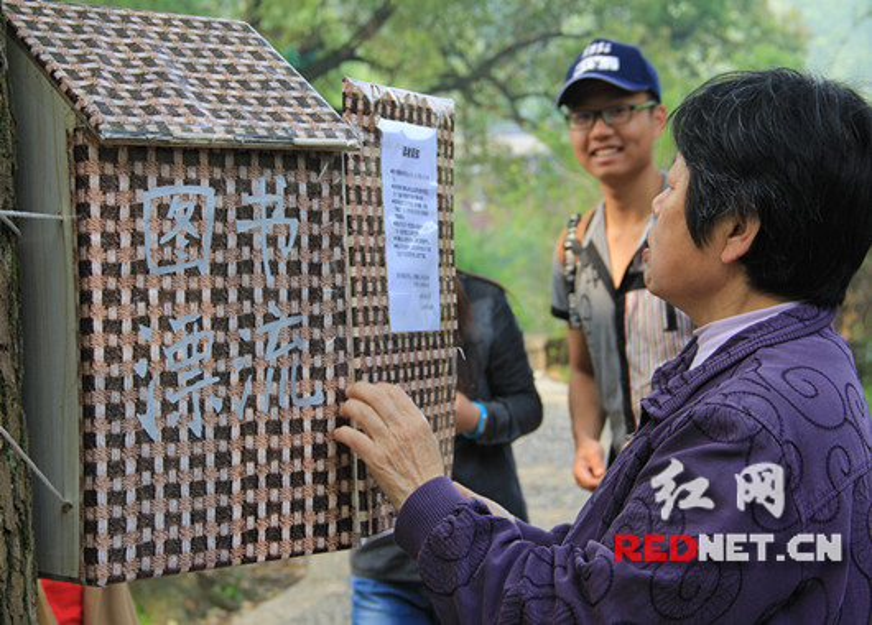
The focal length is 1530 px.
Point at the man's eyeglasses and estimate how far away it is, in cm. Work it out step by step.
Position in the image: (606, 115)
Opposite edges: (566, 120), (655, 106)
Size in pixels = √((655 − 566)² + (120 − 106)²) = 90 px
True size ≈ 15.8 cm
Depth = focal length × true size / size in pixels = 1530 × 15.8 / 90 = 268.6 cm
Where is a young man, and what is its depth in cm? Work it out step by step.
Position in the image: (611, 254)
Opposite edges: (594, 487), (614, 43)
Size in pixels = √((614 − 594)² + (487 − 43)²) = 444 px
True size ≈ 77.1 cm
Depth = focal length × true size / size in pixels = 1530 × 77.1 / 444 = 265.7 cm
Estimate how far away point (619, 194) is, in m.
2.652
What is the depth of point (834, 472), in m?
1.600
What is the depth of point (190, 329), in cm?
161.3
